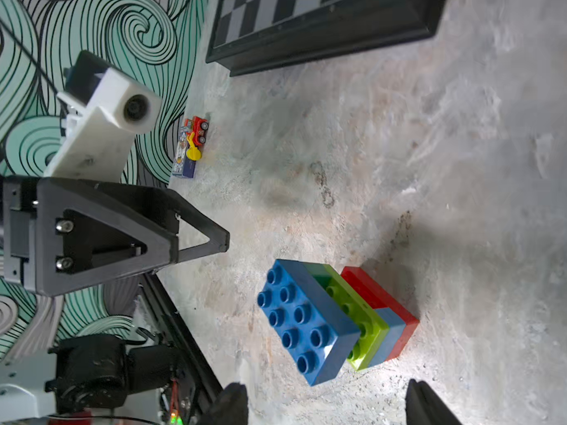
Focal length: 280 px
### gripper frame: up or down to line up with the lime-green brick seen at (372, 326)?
The gripper should go down.

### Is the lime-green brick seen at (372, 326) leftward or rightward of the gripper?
For the lime-green brick seen at (372, 326), it's right.

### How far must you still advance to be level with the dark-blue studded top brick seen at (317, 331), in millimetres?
About 39 mm.

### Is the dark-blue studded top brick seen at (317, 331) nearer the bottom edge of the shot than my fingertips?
No.

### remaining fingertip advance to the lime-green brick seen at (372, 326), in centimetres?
Around 5.7 cm forward.

